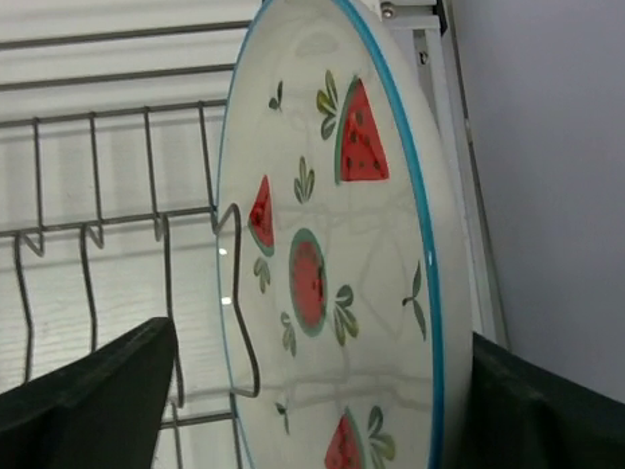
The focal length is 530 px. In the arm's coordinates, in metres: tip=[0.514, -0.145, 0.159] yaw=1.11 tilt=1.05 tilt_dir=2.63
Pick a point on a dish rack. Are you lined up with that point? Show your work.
Dish rack: at (38, 204)
Where the gripper would land if lowered straight down: (287, 339)
Error right in the image ≈ -0.137 m
Error up in the image ≈ 0.078 m
Image right, in the arm's axes = (cos(yaw), sin(yaw)) = (cos(1.11), sin(1.11)) = (0.445, 0.896)
Image up, in the arm's axes = (-sin(yaw), cos(yaw)) = (-0.896, 0.445)
Move = error right · image right + error up · image up = -0.137 · (0.445, 0.896) + 0.078 · (-0.896, 0.445) = (-0.131, -0.088) m
Goal = tip + move = (0.514, -0.145) + (-0.131, -0.088) = (0.383, -0.233) m
Distance to move = √((-0.131)² + (-0.088)²) = 0.158 m
Lined up (within 0.02 m)? 0.158 ≥ 0.02, so no
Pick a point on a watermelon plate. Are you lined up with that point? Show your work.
Watermelon plate: at (332, 285)
Where the gripper would land if lowered straight down: (287, 339)
Error right in the image ≈ 0.012 m
Error up in the image ≈ 0.016 m
Image right, in the arm's axes = (cos(yaw), sin(yaw)) = (cos(1.11), sin(1.11)) = (0.445, 0.896)
Image up, in the arm's axes = (-sin(yaw), cos(yaw)) = (-0.896, 0.445)
Move = error right · image right + error up · image up = 0.012 · (0.445, 0.896) + 0.016 · (-0.896, 0.445) = (-0.009, 0.018) m
Goal = tip + move = (0.514, -0.145) + (-0.009, 0.018) = (0.505, -0.127) m
Distance to move = √((-0.009)² + 0.018²) = 0.02012 m
Lined up (within 0.02 m)? 0.02012 ≥ 0.02, so no
